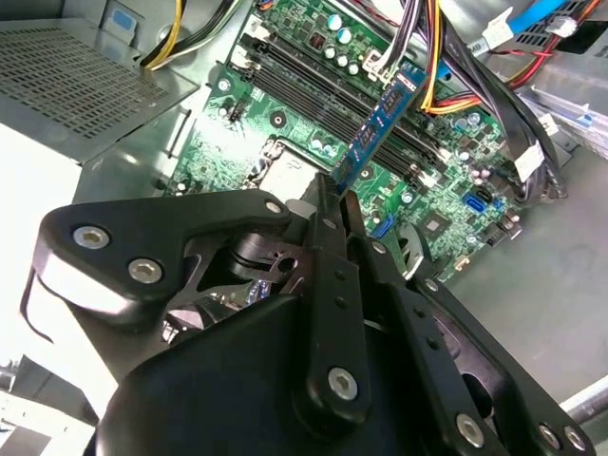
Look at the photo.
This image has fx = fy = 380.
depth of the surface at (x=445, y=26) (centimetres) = 19
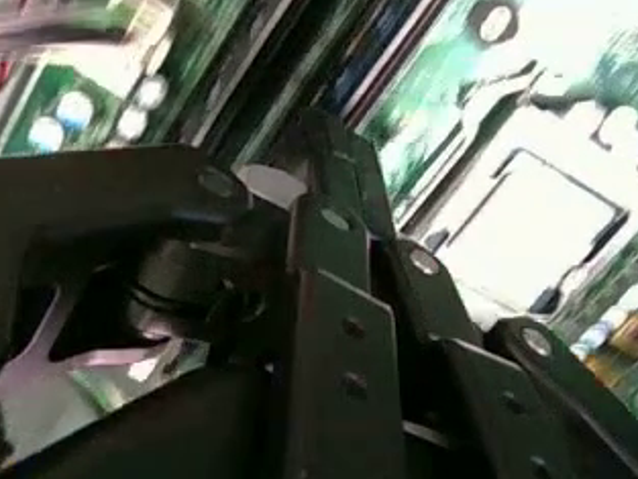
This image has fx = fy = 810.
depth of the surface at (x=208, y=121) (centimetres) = 17
